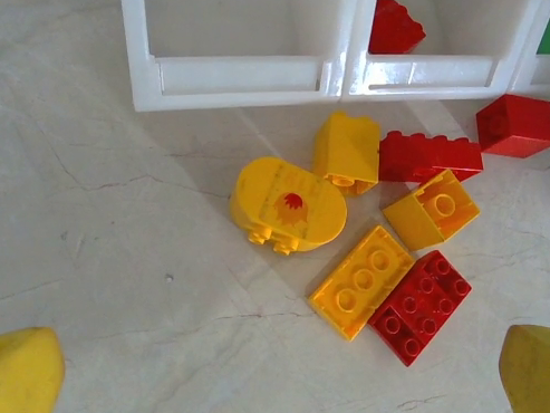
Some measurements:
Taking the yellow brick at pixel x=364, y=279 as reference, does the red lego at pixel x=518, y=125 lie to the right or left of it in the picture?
right
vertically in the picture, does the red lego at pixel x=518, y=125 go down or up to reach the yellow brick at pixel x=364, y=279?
down
